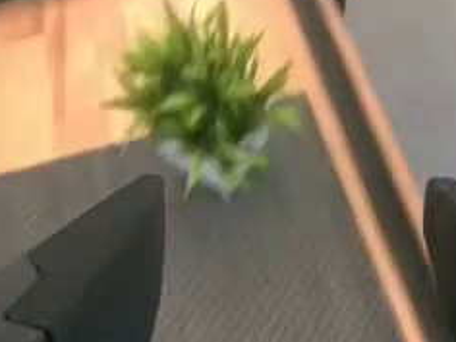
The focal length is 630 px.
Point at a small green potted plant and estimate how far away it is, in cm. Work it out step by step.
Pixel: (198, 101)
Edge pixels: (136, 40), (266, 149)
Size in pixels = √((266 − 136)² + (149 − 40)²) = 170 px
Real size ≈ 11.8 cm
Depth = focal length × real size / size in pixels = 630 × 11.8 / 170 = 43.7 cm
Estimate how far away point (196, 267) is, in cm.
48.0
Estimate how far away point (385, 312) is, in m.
0.443
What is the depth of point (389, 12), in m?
1.661
